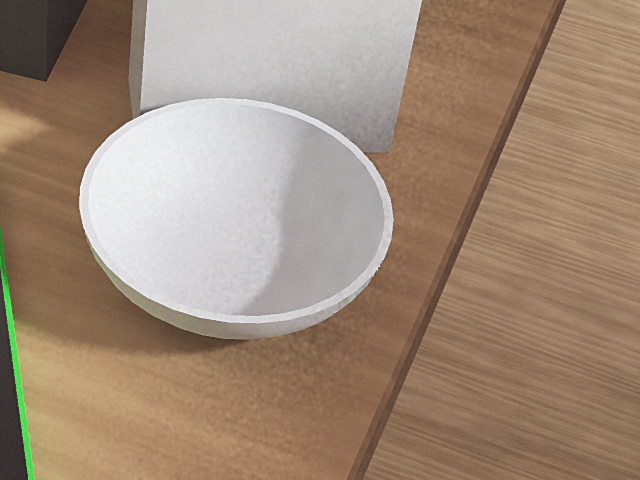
The camera depth at the bowl at (235, 217) is 622mm.
Given point (157, 89) and point (520, 211), the farther one from the lens is point (520, 211).
The camera depth at point (243, 364) is 581mm.
Point (287, 308) is at a depth of 595mm.
The estimated depth of point (282, 171) from the camera is 629mm.
In this image, the depth of point (484, 67) is roughly 703mm.
The depth of point (246, 104) is 623mm.
